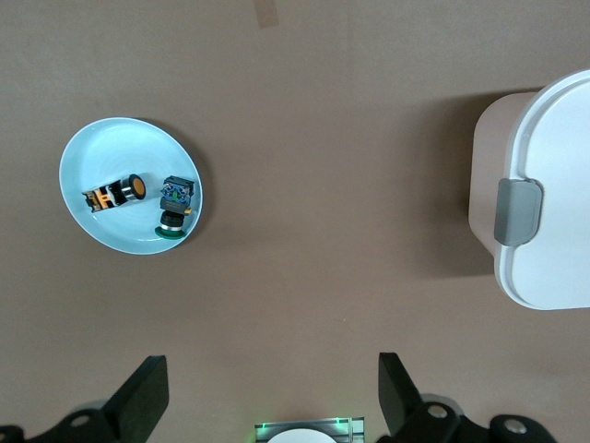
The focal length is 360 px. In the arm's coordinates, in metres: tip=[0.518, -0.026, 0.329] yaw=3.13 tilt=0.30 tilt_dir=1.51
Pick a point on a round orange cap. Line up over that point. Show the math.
Round orange cap: at (137, 187)
Spot straight below the gripper: (292, 177)
Error right in the image ~ -0.198 m
Error up in the image ~ -0.003 m
Image right, in the arm's axes = (cos(yaw), sin(yaw)) = (cos(3.13), sin(3.13)) = (-1.000, 0.012)
Image up, in the arm's axes = (-sin(yaw), cos(yaw)) = (-0.012, -1.000)
Move = error right * image right + error up * image up = -0.198 * (-1.000, 0.012) + (-0.003) * (-0.012, -1.000) = (0.198, 0.001) m
Target = tip + move = (0.518, -0.026) + (0.198, 0.001) = (0.716, -0.025) m
Length of the move = sqrt(0.198**2 + 0.001**2) = 0.198 m
Already lined up (within 0.02 m)? 0.198 >= 0.02, so no
